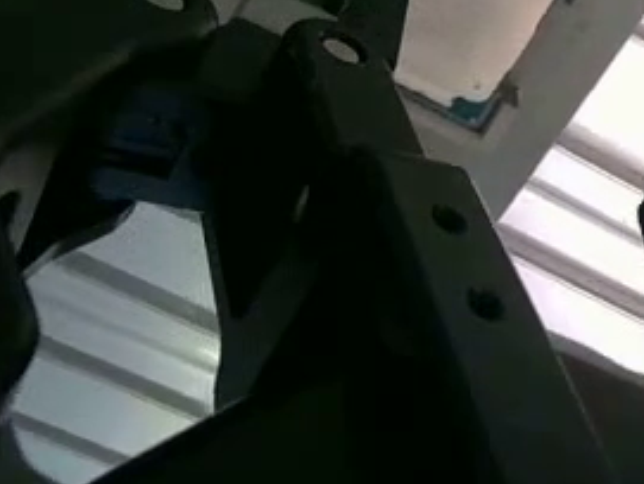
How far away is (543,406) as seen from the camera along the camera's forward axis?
73 millimetres

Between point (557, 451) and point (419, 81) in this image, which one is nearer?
point (557, 451)

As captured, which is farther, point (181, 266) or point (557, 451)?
point (181, 266)

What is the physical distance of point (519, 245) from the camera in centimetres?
28.4

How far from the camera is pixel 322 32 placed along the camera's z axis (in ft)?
0.38

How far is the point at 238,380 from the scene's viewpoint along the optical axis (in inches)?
4.15

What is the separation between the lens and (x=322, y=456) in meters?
0.08

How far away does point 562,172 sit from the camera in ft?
0.87

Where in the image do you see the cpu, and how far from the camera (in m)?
[478,3], 0.218 m

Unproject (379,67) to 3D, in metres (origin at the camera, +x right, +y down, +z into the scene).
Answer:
(0.007, -0.021, 0.112)

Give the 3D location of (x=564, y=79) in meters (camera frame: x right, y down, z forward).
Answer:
(0.064, -0.043, 0.240)

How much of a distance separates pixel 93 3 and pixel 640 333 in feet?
0.78

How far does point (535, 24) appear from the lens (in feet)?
0.72

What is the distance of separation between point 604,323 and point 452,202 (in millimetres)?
223

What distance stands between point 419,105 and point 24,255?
0.504ft

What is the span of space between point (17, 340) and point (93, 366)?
0.28 metres

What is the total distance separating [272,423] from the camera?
0.08m

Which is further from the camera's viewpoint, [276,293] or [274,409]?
[276,293]
